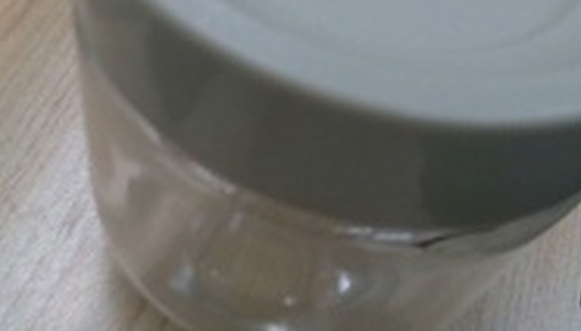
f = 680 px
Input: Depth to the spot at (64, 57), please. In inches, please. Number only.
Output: 6.6
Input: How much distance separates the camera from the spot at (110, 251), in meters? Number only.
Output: 0.139
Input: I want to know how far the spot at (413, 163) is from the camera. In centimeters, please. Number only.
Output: 6.9
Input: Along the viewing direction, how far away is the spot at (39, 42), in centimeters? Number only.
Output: 16.8
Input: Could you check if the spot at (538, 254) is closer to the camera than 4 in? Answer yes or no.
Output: No.
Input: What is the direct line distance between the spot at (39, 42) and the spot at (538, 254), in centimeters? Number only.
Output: 13.1
